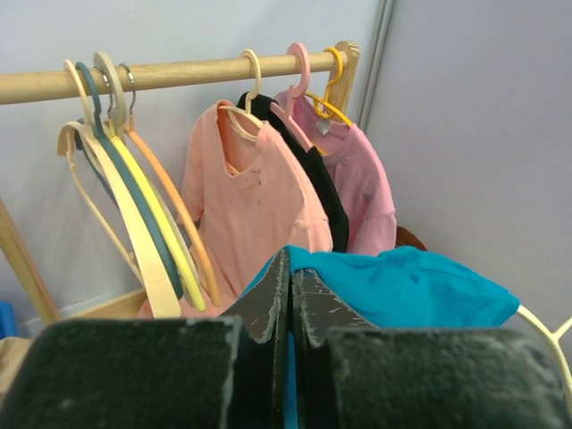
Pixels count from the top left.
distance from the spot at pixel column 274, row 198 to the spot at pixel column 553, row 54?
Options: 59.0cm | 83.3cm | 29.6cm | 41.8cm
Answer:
59.0cm
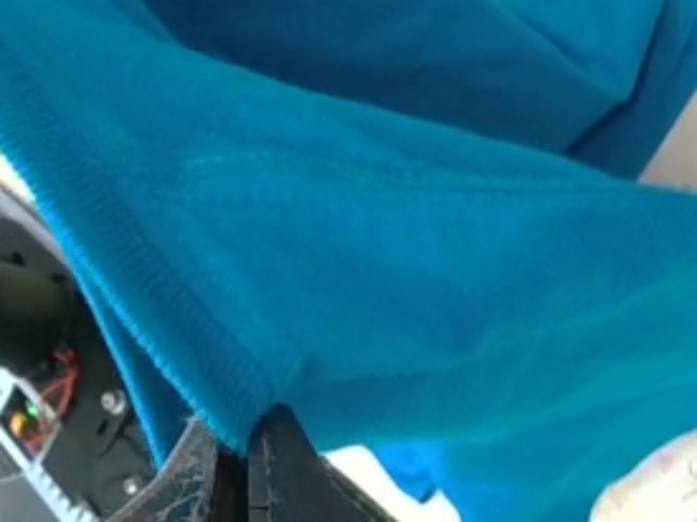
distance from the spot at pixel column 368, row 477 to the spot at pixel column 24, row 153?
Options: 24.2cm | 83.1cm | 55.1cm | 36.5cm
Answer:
36.5cm
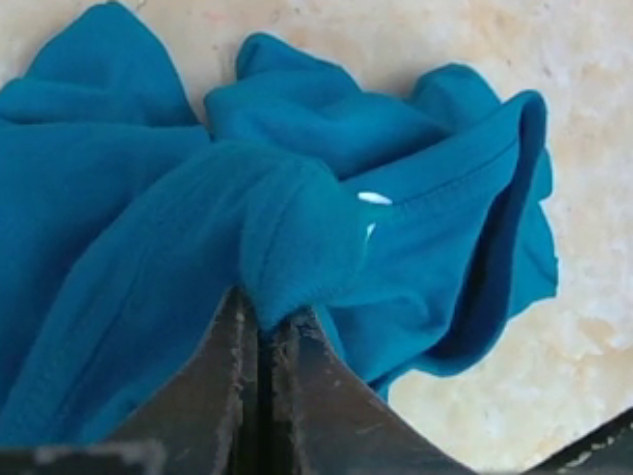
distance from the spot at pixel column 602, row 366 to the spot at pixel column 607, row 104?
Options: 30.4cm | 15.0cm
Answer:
15.0cm
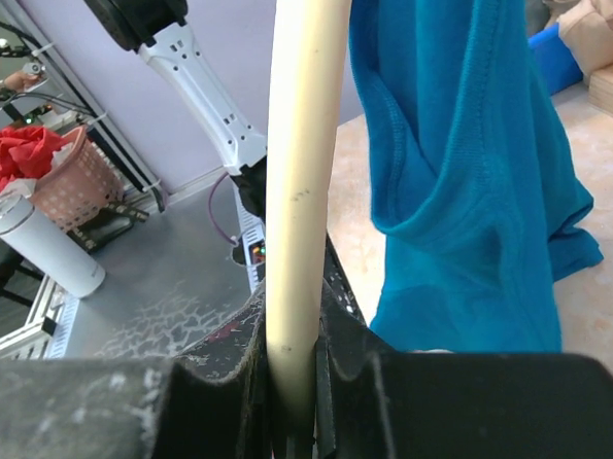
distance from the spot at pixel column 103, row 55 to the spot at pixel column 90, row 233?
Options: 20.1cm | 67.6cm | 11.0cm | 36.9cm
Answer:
36.9cm
